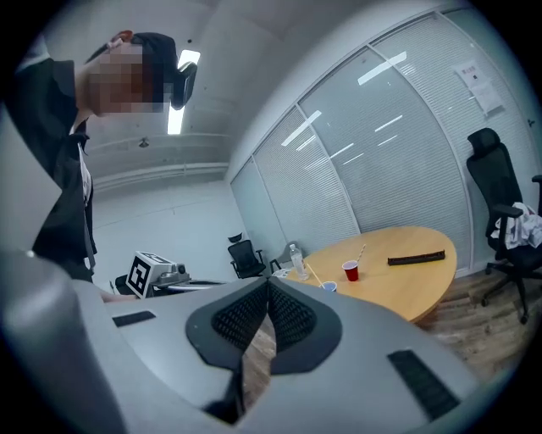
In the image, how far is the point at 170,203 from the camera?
7.626ft

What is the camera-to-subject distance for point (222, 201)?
2.894m

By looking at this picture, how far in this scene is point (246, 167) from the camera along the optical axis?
236.4 centimetres

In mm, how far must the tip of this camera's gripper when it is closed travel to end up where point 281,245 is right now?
2095

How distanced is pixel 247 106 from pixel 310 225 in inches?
91.30

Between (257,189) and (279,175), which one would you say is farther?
(257,189)

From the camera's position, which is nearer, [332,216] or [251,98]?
[332,216]

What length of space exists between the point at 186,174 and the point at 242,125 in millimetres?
1497

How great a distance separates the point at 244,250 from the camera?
2712 mm

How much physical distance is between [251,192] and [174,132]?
1.649m

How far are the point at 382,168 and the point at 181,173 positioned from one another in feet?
10.277

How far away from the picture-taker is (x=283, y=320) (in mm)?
77

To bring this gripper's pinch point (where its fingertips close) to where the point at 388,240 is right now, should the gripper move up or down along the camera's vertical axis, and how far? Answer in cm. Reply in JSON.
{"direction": "down", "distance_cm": 11.8}

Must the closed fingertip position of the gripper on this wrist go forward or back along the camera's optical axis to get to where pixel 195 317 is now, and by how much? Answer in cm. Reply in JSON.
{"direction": "back", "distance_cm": 5.6}

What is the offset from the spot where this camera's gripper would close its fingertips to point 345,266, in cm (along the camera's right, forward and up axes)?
(36.0, 43.0, -19.4)

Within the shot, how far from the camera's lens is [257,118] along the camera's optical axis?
5.990 feet

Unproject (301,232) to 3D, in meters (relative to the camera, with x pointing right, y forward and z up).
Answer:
(0.434, 1.765, -0.251)

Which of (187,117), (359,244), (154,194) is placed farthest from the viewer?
(154,194)

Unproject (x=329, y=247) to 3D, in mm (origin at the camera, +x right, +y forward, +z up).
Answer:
(541, 1099, -305)

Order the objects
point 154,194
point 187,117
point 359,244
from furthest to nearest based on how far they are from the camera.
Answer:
point 154,194
point 187,117
point 359,244

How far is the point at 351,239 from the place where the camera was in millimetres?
1059

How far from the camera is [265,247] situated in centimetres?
251.7

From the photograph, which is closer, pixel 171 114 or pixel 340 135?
pixel 340 135

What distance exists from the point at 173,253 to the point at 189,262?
14.62 inches

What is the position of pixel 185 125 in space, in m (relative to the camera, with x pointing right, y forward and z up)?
(-1.851, 2.105, 1.934)

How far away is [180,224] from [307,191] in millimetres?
2532

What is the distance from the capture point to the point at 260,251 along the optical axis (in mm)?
2513
